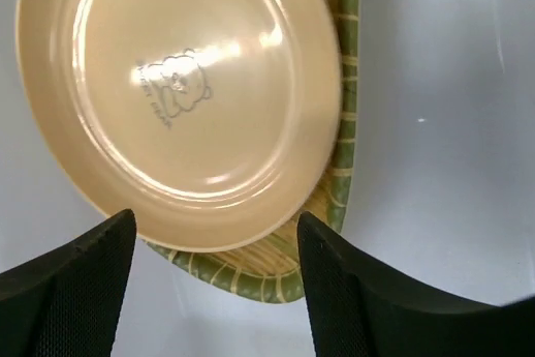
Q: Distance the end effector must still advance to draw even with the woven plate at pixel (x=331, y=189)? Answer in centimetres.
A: Close to 3.4 centimetres.
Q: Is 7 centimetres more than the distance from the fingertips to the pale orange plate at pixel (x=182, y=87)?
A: no
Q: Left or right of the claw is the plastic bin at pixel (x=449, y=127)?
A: Hmm, right.
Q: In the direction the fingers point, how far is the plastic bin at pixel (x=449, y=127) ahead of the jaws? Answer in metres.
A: Looks like 0.055 metres.
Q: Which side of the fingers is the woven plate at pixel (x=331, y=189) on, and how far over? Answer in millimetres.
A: Close to 53 millimetres right.
